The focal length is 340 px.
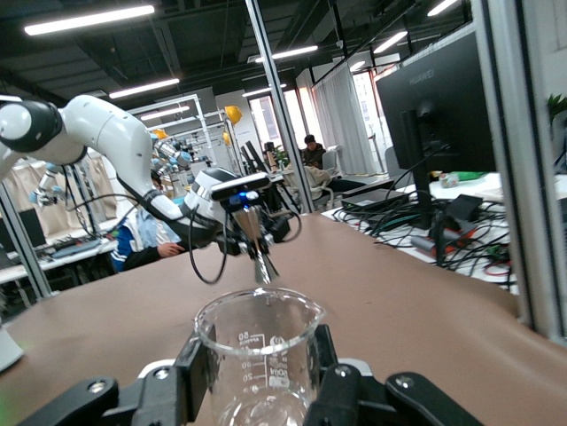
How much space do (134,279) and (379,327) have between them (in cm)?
101.2

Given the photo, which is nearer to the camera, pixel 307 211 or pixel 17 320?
pixel 17 320

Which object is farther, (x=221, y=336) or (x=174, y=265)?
(x=174, y=265)

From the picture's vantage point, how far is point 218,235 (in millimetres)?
689

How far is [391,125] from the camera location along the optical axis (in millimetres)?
1157

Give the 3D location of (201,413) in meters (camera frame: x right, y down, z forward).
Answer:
(-0.101, 0.238, 0.407)

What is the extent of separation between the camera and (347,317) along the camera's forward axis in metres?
0.601

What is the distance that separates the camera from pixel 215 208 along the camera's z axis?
66.4 cm

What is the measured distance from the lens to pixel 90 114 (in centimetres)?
70.2

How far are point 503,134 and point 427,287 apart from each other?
32.8 cm

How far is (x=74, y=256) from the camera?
2.438m

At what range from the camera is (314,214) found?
58.91 inches

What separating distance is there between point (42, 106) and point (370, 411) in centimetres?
81.5

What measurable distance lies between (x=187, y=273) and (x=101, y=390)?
1086mm

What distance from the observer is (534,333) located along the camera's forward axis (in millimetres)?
430

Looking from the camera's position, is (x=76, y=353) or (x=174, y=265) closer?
(x=76, y=353)

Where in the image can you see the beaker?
[258,351]

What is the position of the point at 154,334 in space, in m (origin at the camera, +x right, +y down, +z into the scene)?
(-0.289, 0.263, 0.751)
